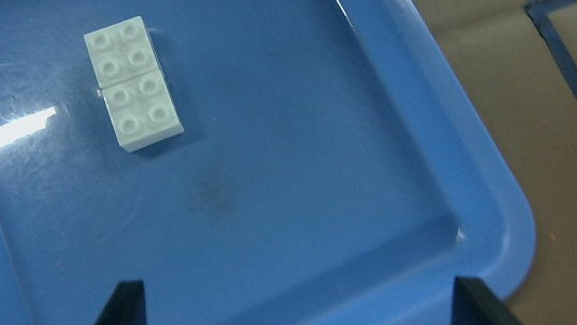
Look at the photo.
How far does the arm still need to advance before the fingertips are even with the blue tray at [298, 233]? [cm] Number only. 10.0
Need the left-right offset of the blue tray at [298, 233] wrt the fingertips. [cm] right 0.8
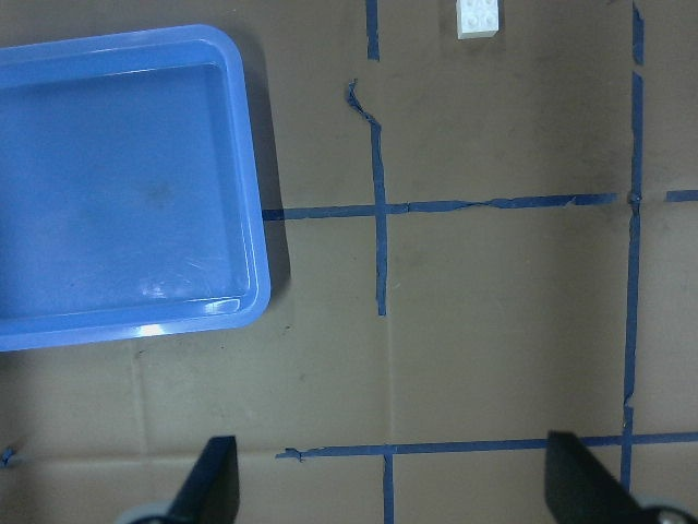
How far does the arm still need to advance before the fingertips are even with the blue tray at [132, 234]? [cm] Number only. 32.9
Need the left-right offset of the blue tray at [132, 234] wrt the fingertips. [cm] left 22.1
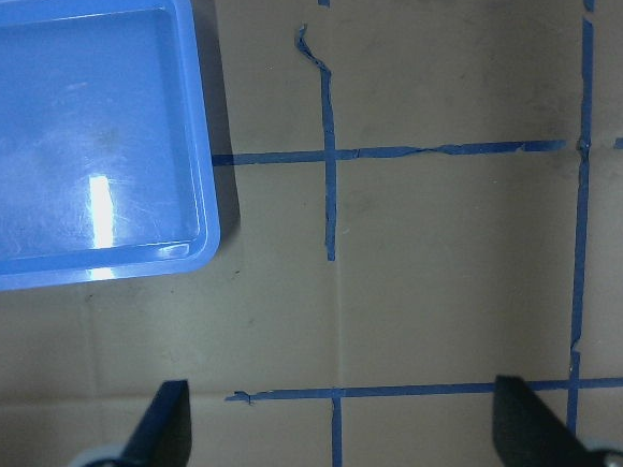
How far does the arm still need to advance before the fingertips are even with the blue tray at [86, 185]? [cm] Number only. 32.3
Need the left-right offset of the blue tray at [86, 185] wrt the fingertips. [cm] left 21.9
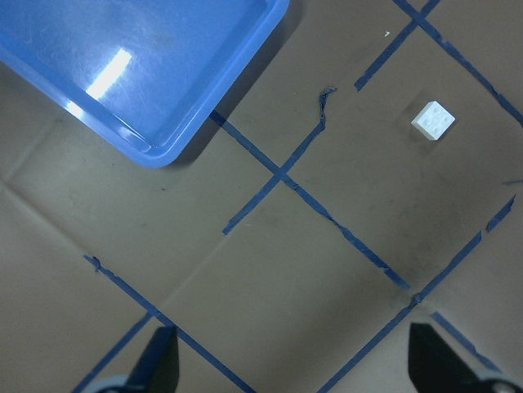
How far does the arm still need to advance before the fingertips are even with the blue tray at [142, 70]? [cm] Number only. 30.9
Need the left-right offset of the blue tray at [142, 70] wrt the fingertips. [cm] left 15.5
